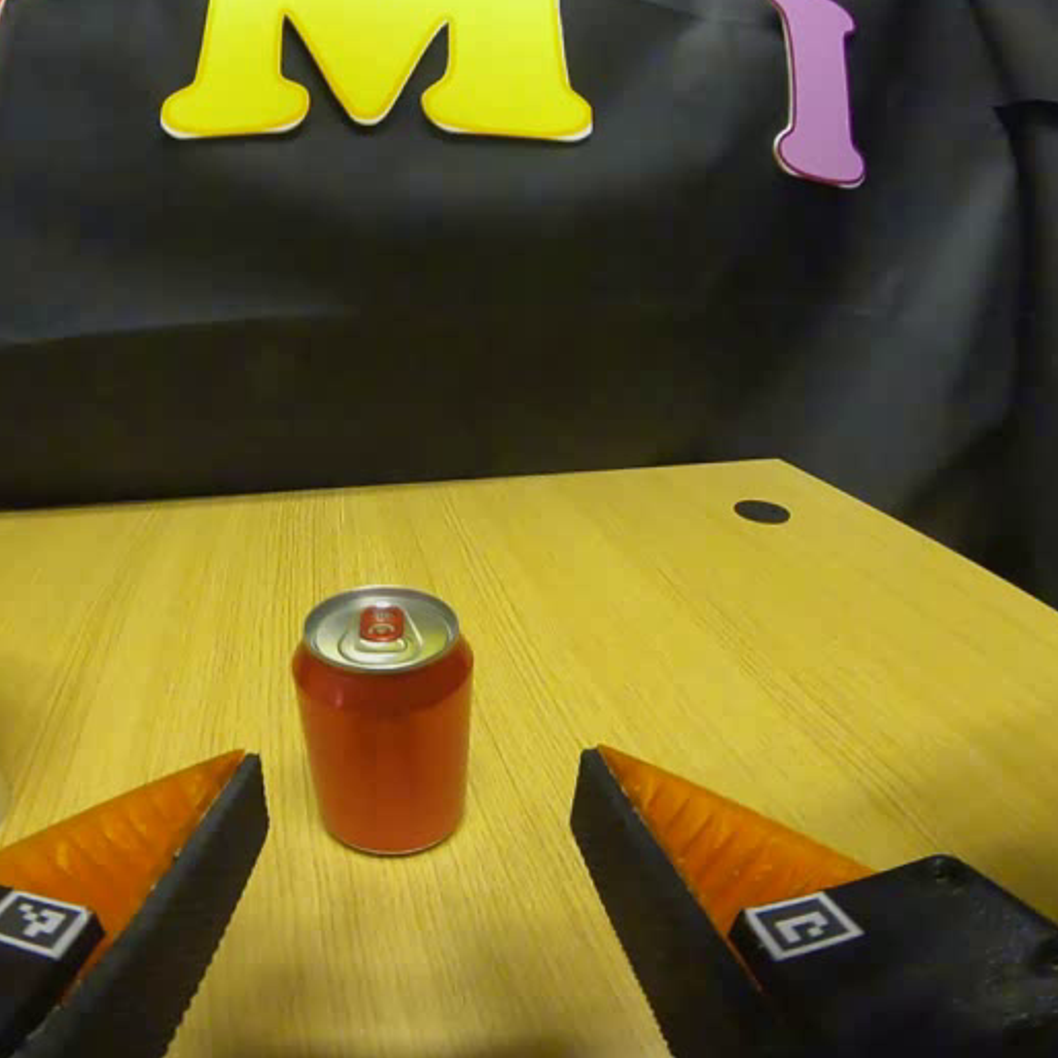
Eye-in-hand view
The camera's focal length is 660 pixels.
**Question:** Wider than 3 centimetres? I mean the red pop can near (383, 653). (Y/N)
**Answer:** Y

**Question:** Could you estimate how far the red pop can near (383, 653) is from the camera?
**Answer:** Roughly 197 millimetres

